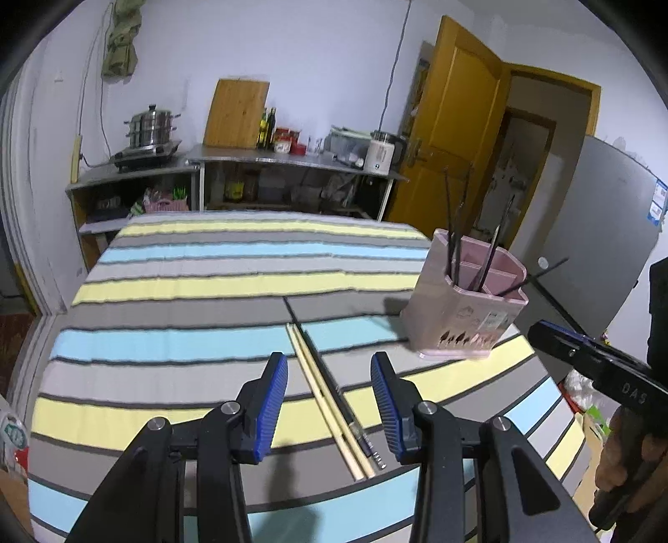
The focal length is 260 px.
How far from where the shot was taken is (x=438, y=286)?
0.288m

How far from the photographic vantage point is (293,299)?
0.354 meters

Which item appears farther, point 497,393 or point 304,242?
point 304,242

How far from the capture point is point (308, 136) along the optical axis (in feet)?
4.616

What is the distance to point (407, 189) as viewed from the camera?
4.906 feet

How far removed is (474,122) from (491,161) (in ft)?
5.784

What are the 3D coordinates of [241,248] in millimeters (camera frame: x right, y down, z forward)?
(-159, -77, 431)

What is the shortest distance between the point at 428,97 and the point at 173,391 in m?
1.720

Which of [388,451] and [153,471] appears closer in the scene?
[153,471]

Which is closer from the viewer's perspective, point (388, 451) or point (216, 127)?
point (388, 451)

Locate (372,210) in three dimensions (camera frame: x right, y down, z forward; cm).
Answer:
(26.0, -51.4, 155.3)

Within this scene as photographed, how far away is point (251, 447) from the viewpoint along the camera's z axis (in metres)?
0.061

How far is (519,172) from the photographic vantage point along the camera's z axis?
274.7cm

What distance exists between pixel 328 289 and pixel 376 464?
0.255 metres

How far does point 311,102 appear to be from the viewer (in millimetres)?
1268

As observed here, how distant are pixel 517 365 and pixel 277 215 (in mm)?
581

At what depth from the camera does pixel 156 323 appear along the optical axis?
0.260m

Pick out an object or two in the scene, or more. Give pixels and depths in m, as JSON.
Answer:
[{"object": "pink utensil holder", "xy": [466, 309], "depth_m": 0.270}, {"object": "steel counter", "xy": [292, 161], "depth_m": 1.105}, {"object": "striped tablecloth", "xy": [188, 267], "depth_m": 0.356}, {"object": "steamer pot", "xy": [151, 128], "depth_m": 0.803}, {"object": "dark chopstick", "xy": [359, 430], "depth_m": 0.219}, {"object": "yellow door", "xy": [455, 125], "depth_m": 1.282}]
